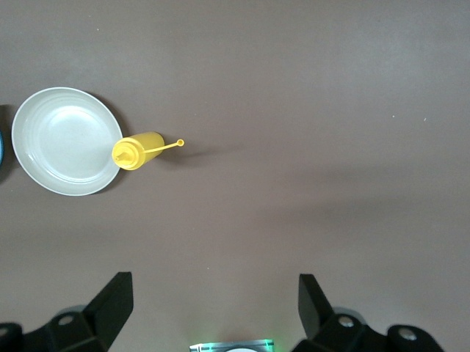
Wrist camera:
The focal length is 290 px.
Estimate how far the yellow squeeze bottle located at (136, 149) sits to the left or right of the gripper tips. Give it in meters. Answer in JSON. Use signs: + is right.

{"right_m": -0.128}

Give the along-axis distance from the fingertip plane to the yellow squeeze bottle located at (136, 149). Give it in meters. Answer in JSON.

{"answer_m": 0.245}

